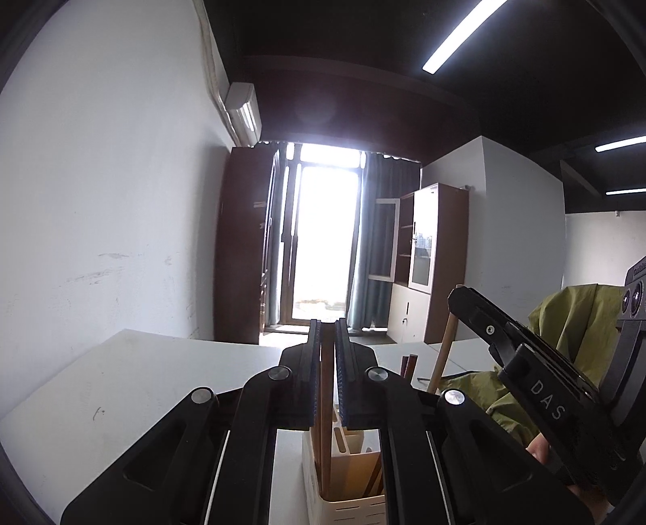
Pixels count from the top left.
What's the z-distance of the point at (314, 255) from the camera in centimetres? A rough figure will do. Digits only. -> 337
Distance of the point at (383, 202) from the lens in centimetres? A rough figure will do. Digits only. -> 313
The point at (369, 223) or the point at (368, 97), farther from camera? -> point at (369, 223)
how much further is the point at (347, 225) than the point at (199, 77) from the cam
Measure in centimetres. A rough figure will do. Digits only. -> 233
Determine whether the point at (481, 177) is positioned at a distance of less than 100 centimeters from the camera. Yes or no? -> no
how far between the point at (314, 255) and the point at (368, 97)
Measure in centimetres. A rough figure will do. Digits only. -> 214
